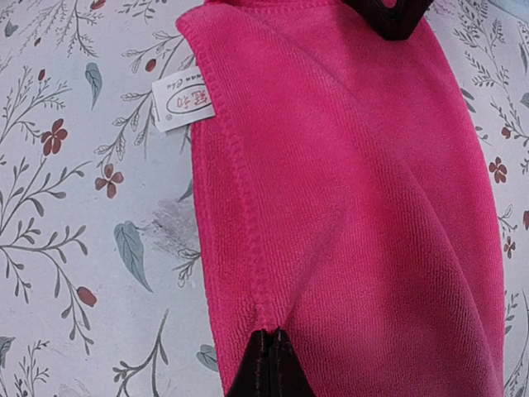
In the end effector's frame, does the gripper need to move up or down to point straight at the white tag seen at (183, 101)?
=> It's up.
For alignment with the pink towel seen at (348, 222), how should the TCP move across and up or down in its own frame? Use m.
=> Go 0.031 m right and 0.032 m up.
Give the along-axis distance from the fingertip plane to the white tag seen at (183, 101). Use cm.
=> 6.8 cm ahead.
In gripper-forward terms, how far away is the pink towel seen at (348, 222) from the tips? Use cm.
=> 3.0 cm from the fingertips.
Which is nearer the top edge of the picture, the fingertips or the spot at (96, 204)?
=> The spot at (96, 204) is nearer the top of the picture than the fingertips.
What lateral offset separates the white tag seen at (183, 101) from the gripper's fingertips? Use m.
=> 0.040 m left, roughly.
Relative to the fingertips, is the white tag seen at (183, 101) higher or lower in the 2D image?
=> In the 2D image, the white tag seen at (183, 101) appears higher than the fingertips.
